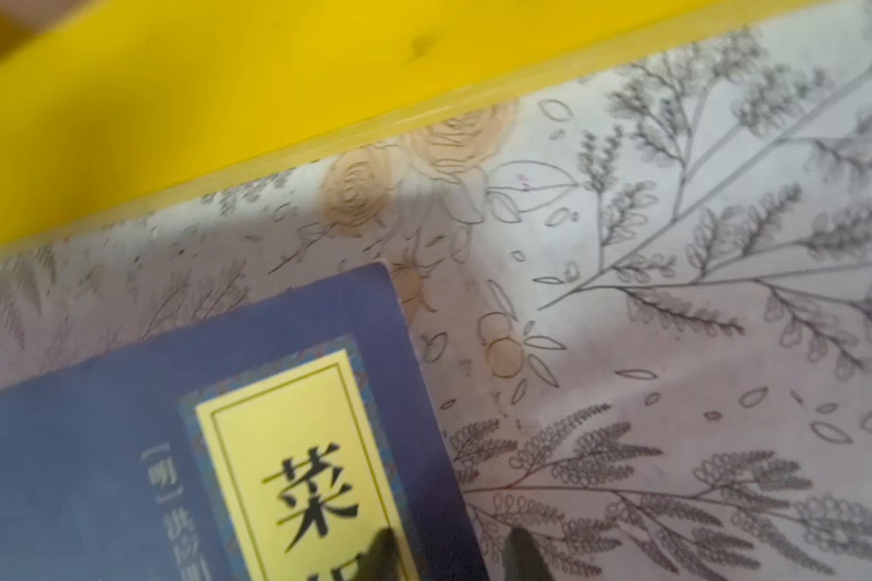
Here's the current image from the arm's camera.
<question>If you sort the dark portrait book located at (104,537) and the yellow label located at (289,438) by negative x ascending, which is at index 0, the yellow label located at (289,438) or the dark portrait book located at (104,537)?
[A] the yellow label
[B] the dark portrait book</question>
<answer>[A]</answer>
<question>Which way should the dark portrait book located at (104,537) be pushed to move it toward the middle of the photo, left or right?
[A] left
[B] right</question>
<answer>[B]</answer>
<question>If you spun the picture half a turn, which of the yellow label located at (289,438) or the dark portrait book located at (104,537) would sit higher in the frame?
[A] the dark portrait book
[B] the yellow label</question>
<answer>[A]</answer>
